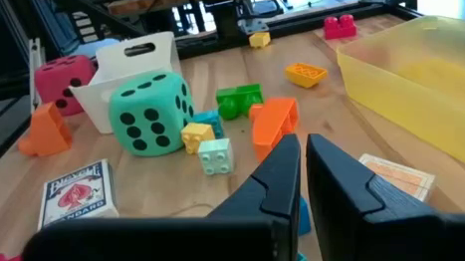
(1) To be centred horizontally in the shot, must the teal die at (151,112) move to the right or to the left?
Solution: right
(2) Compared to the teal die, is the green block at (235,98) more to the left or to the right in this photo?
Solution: right
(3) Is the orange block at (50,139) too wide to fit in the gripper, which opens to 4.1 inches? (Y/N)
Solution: N
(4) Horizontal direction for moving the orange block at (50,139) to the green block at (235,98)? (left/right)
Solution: right
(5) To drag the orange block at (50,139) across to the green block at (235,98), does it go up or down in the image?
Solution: up
